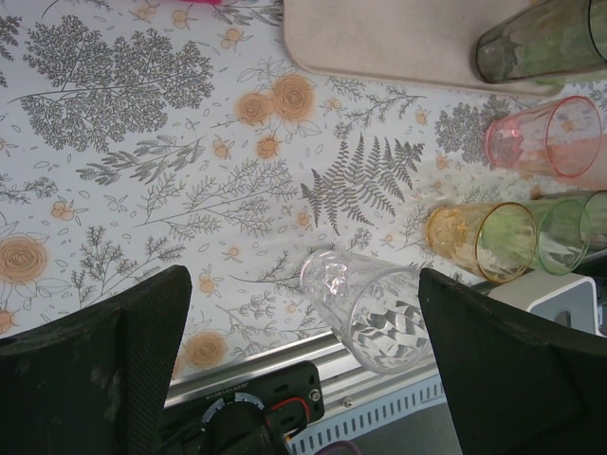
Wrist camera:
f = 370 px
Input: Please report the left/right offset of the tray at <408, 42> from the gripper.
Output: For the tray at <408, 42>: 11.1 cm to the right.
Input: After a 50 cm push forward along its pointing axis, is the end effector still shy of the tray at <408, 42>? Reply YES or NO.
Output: NO
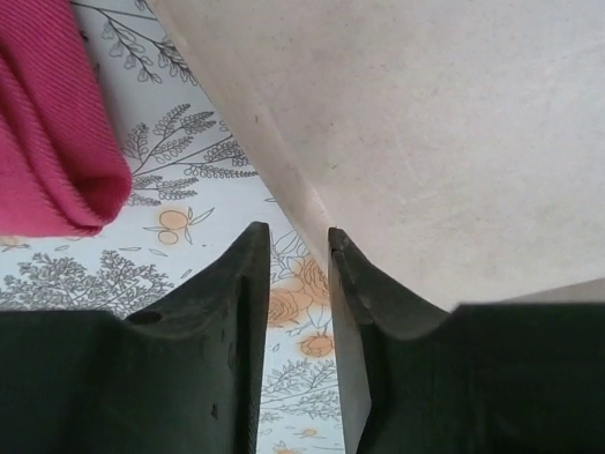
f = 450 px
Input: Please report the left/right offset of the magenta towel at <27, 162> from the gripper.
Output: For the magenta towel at <27, 162>: 8.0 cm to the left.
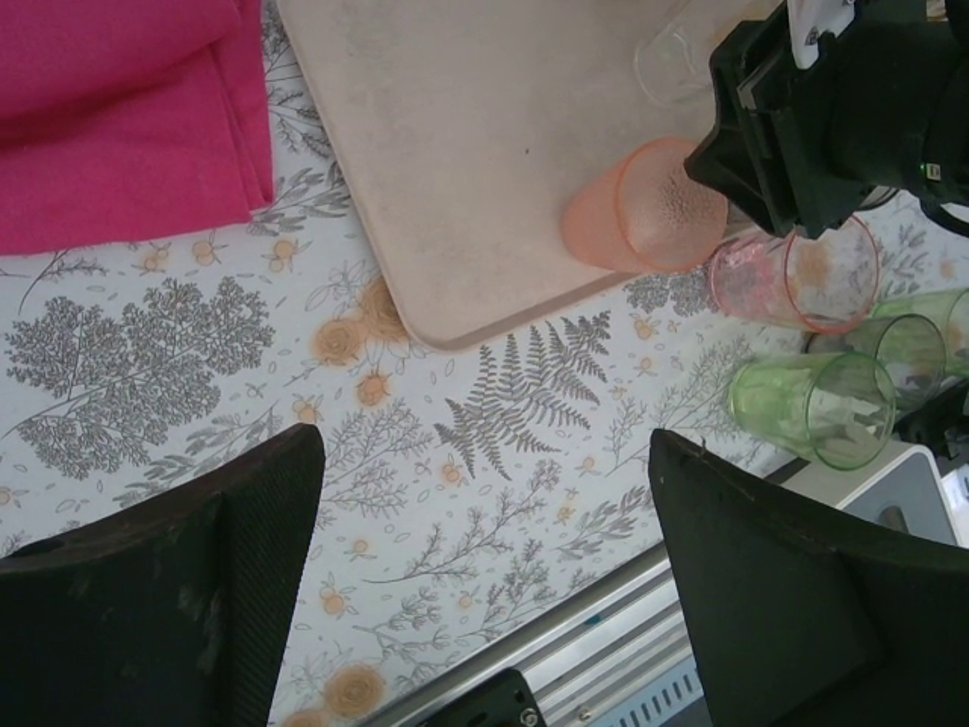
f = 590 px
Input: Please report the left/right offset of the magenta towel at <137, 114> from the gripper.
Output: For the magenta towel at <137, 114>: 19.3 cm to the left.
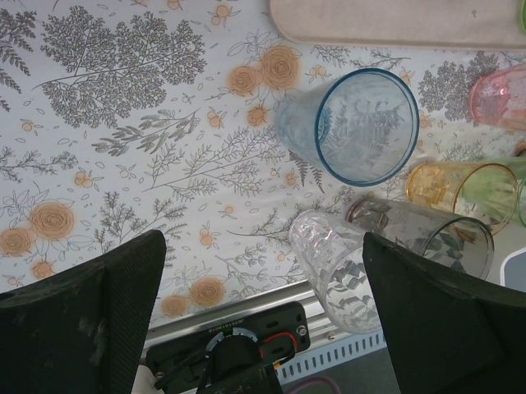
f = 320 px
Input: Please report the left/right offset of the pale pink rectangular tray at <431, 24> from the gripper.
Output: For the pale pink rectangular tray at <431, 24>: 19.2 cm to the right.
